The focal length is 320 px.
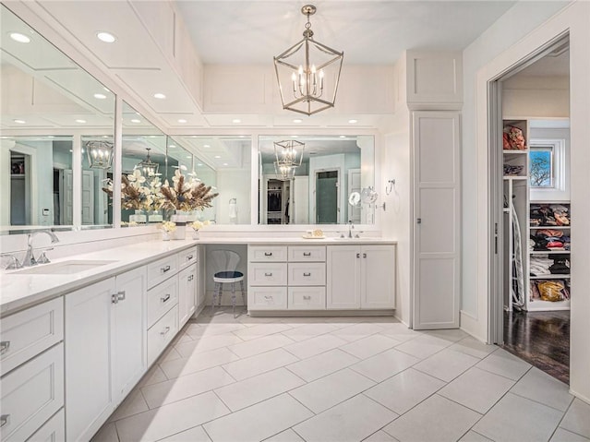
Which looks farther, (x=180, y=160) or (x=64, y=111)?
(x=180, y=160)

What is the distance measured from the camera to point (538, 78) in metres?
3.57

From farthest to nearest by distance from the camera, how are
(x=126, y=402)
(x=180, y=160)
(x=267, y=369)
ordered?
(x=180, y=160) → (x=267, y=369) → (x=126, y=402)

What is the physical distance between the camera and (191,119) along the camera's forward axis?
12.0 feet

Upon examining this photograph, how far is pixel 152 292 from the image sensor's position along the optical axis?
221cm

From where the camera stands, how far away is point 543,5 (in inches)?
86.0

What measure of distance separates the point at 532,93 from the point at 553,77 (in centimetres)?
26

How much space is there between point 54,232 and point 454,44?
3.62 metres

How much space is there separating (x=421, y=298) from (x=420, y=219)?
2.58 ft

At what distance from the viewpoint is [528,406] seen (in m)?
1.87

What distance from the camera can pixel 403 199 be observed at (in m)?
3.33

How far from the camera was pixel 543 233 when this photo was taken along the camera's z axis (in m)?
3.93

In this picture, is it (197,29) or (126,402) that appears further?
(197,29)

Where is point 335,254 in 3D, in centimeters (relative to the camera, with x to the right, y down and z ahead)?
(45, 37, 356)

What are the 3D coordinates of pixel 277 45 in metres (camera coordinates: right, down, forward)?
(-0.16, -1.64, 3.00)

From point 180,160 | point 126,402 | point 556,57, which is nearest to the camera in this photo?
point 126,402

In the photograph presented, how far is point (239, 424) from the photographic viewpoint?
1.71 metres

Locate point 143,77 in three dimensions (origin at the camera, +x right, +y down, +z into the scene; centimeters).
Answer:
(-119, -113, 251)

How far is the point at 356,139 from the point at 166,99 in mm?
2300

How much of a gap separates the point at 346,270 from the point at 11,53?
313cm

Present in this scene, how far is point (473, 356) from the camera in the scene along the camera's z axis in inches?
100

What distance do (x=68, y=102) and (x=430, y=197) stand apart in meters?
3.05

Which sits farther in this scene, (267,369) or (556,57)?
(556,57)
